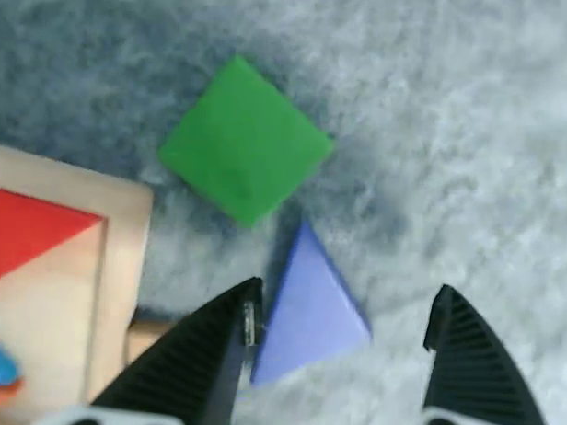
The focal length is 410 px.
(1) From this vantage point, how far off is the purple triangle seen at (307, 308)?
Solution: It's 13.7 cm away.
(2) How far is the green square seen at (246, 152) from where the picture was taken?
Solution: 11.3 cm, roughly.
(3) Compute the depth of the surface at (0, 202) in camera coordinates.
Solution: About 12.2 cm from the camera.
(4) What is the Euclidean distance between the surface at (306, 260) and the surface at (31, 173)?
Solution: The distance is about 8.4 cm.
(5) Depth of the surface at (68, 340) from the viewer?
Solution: Around 14.6 cm.
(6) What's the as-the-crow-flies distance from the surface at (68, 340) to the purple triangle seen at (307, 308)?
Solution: Estimated: 8.4 cm.
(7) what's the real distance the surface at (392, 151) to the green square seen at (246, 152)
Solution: Roughly 4.3 cm in a straight line.
